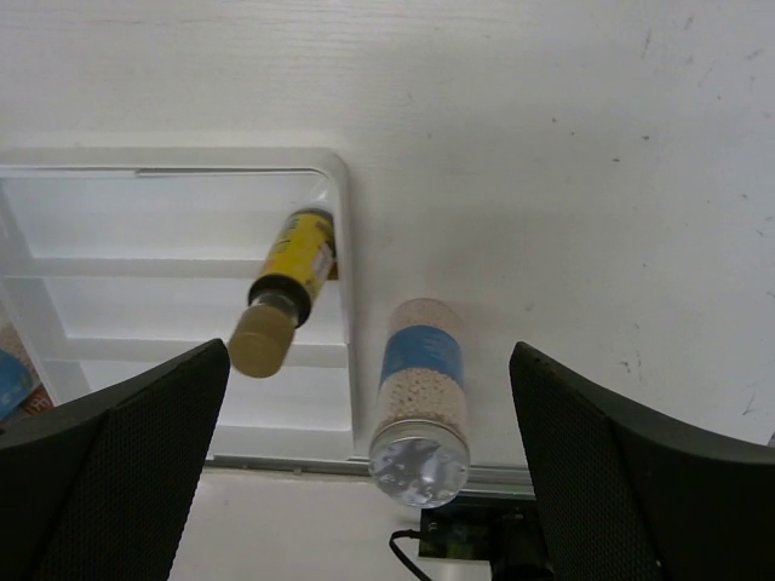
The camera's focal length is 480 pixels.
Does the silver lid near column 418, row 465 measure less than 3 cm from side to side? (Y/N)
N.
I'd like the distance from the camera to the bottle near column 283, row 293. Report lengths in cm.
25.3 cm.
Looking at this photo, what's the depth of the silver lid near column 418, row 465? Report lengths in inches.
10.4 in.
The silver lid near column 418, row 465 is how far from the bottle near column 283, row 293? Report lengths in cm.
12.0 cm.
